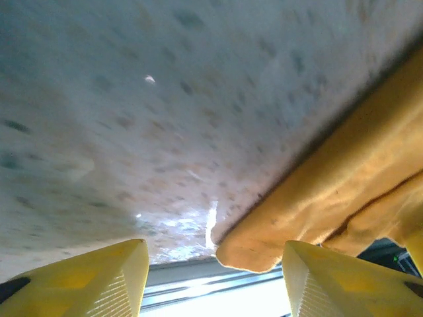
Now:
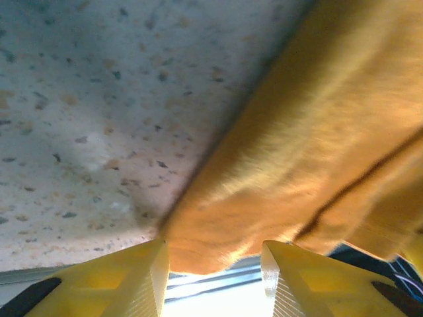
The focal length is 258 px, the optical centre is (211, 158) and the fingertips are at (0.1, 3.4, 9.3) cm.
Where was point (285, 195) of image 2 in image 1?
[328, 205]
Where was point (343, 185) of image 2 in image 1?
[372, 197]
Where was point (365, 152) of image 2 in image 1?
[396, 172]
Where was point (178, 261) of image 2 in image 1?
[239, 259]
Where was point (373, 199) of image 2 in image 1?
[397, 208]
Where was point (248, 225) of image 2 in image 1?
[298, 230]
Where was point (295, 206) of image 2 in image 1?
[332, 214]
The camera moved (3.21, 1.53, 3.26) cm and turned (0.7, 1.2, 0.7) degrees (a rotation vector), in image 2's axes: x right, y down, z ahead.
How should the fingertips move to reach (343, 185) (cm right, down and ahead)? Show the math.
In image 1: (372, 197)
Lens distortion: too large to triangulate
Depth ~ 12.0 cm
Right of the camera = (x - centre x) * depth / focal length = (343 - 211) * 12.0 / 258 = 6.1 cm
Down from the camera = (y - centre y) * depth / focal length = (185 - 158) * 12.0 / 258 = 1.3 cm
Offset = (right, down, depth) - fingertips = (6.1, 1.3, 12.0) - (0.1, 3.4, 9.3) = (6.0, -2.1, 2.7) cm
Is that point where the fingertips would close? no
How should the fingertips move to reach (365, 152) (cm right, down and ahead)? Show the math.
In image 1: (396, 172)
Lens distortion: small
With the camera's turn undone = (396, 172) rotated by (-0.7, -1.2, -0.7) degrees = (388, 173)
Disparity in x = 388 - 365 = 23 px
Pixels from centre = 388 - 211 = 177 px
Depth = (focal length * move right - pixels from centre * move ahead) / disparity = (258 * 3.21 - 177 * 3.26) / 23 = (828.18 - 577.02) / 23 = 251.16 / 23 = 10.9 cm
Right of the camera = (x - centre x) * depth / focal length = (365 - 211) * 10.9 / 258 = 6.5 cm
Down from the camera = (y - centre y) * depth / focal length = (152 - 158) * 10.9 / 258 = -0.3 cm
Offset = (right, down, depth) - fingertips = (6.5, -0.3, 10.9) - (0.1, 3.4, 9.3) = (6.4, -3.7, 1.6) cm
Is that point where the fingertips would close? no
